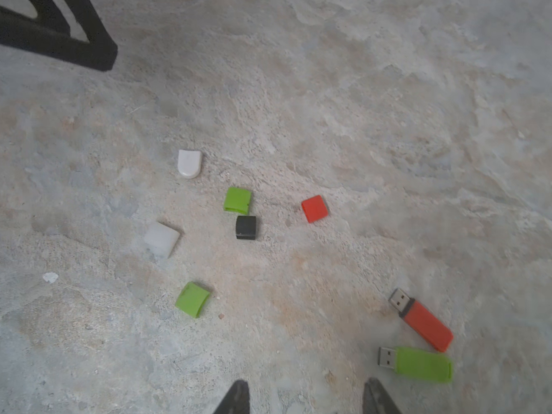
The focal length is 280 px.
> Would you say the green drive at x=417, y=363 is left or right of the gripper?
In the photo, the green drive at x=417, y=363 is found to the right of the gripper.
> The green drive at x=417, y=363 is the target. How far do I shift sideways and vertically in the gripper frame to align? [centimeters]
The in-plane displacement from the gripper axis to the green drive at x=417, y=363 amounts to 8.0 centimeters right and 8.5 centimeters down.
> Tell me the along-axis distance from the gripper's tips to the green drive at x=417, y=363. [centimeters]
The along-axis distance from the fingertips to the green drive at x=417, y=363 works out to 8.2 centimeters.
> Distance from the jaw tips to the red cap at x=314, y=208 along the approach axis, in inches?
Only counting the approach direction, the red cap at x=314, y=208 is forward of the fingertip plane by 5.8 inches.
